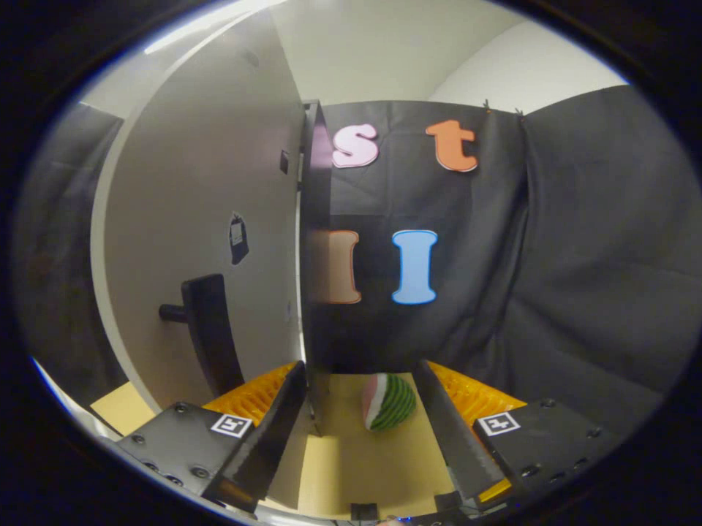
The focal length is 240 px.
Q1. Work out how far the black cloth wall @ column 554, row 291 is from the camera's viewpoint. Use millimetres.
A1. Approximately 562 mm.

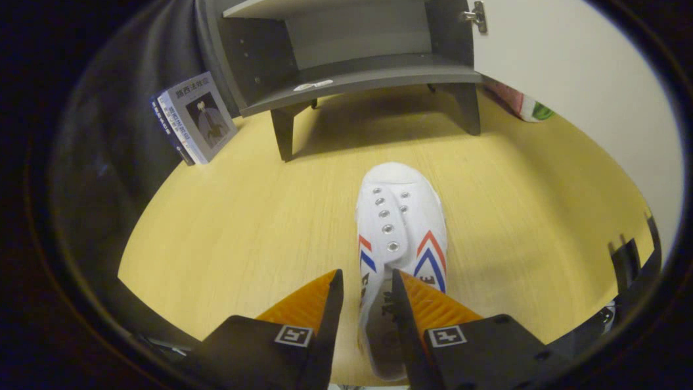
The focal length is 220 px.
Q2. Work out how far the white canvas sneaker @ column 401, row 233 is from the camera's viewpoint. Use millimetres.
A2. Approximately 149 mm.

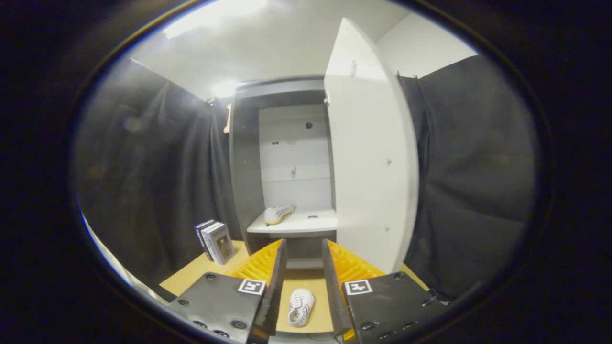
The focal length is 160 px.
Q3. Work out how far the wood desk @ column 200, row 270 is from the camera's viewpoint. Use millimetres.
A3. Approximately 308 mm.

